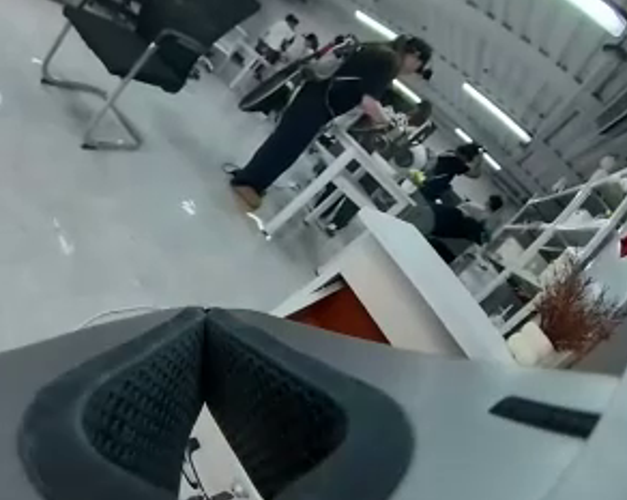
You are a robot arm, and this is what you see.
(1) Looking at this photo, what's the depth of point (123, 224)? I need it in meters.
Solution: 1.083m
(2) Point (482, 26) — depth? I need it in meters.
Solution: 3.242m
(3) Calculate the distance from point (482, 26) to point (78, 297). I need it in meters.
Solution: 4.486m
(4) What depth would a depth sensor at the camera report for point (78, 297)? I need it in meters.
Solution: 0.770m
